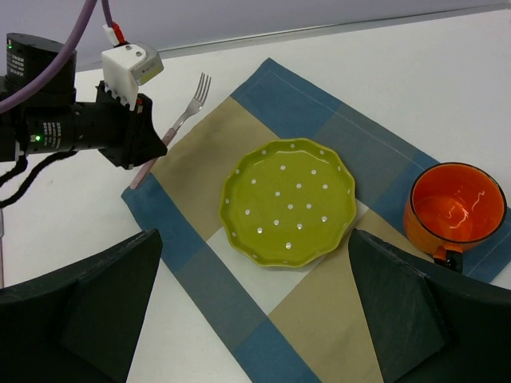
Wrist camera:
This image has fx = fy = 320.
Operator: To hide the orange cup, which half of the photo should you cover, the right or left?
Robot: right
Operator: Moving sideways, through which edge could the orange cup leave the frame only after the longer trip: left or right?
Robot: left
